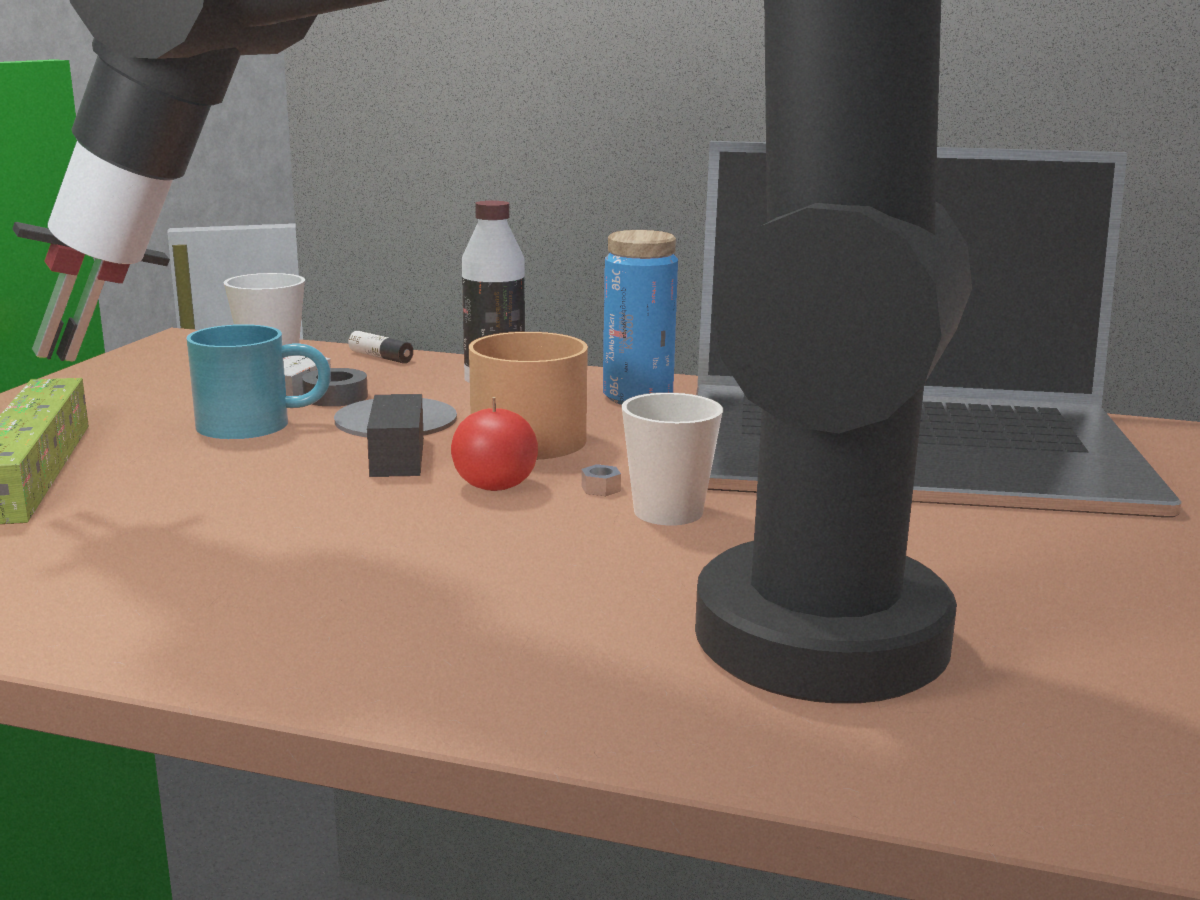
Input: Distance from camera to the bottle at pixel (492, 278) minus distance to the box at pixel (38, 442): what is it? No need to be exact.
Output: 0.24 m
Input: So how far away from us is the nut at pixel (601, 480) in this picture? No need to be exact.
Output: 0.87 m
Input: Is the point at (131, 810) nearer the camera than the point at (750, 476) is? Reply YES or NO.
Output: NO
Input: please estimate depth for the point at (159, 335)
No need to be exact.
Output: 1.28 m
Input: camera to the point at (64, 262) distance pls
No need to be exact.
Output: 0.79 m
